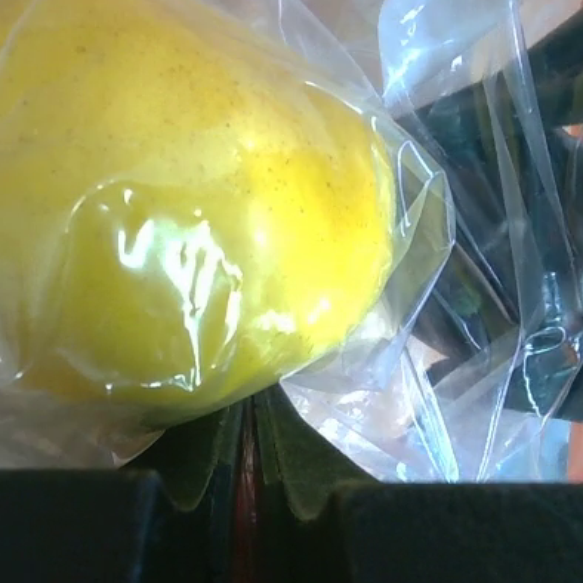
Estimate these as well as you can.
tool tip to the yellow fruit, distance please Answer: 7.4 cm
